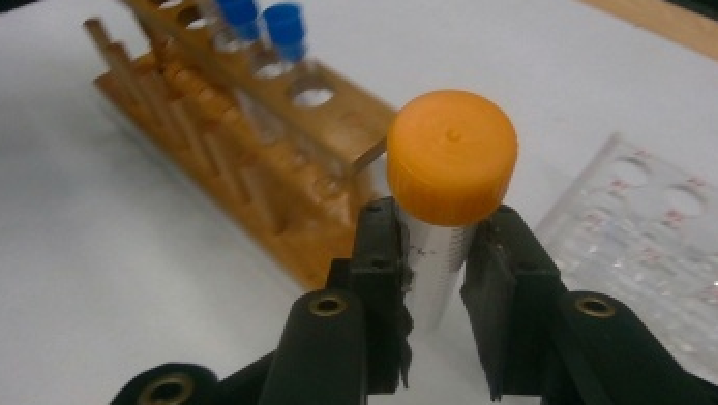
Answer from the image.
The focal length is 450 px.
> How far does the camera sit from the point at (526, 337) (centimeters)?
Around 7.5 cm
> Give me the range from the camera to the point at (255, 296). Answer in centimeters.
Around 24.2 cm
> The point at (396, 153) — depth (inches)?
Around 2.7 in
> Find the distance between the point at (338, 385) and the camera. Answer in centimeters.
Around 5.5 cm
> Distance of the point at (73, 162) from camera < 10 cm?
No
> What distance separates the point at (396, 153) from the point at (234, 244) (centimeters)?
Around 21.0 cm
